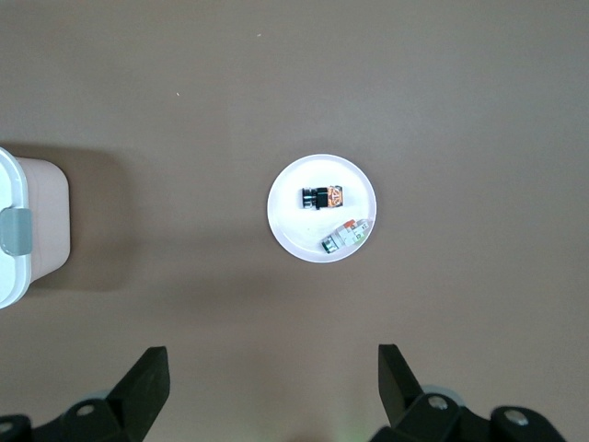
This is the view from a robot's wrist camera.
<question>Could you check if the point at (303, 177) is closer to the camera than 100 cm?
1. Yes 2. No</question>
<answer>1</answer>
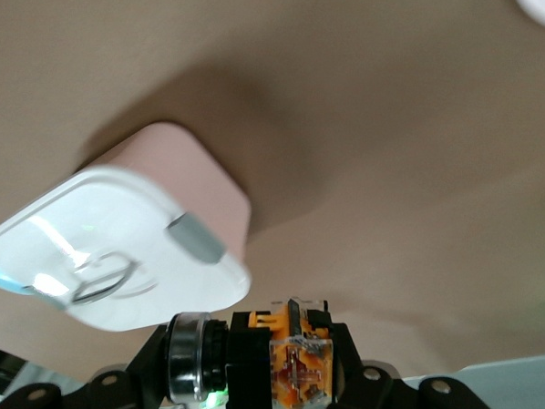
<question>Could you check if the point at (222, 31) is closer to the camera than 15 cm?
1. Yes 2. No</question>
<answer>2</answer>
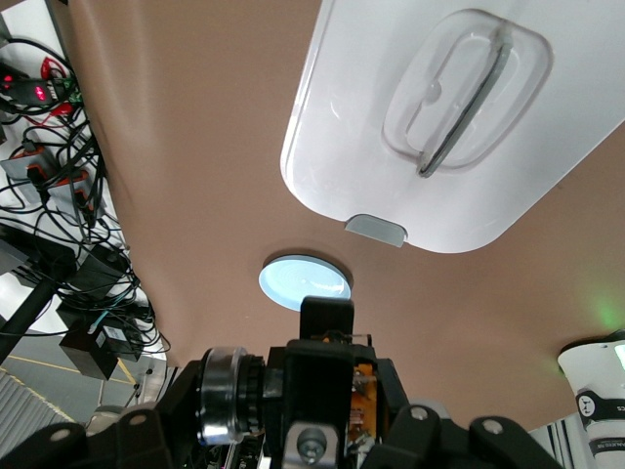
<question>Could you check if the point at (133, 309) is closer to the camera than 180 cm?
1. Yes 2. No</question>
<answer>1</answer>
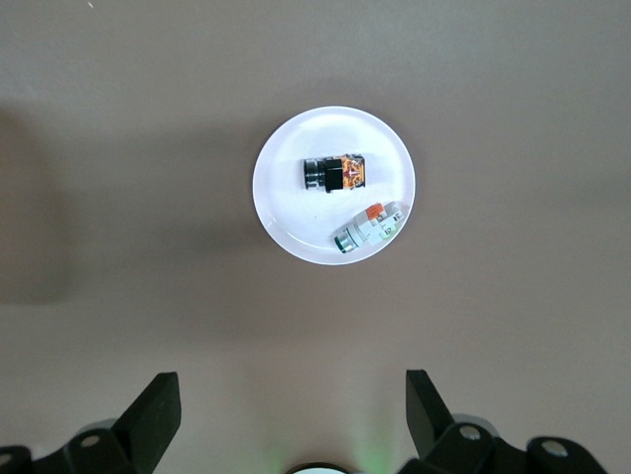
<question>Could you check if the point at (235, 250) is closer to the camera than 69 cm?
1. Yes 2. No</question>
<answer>1</answer>
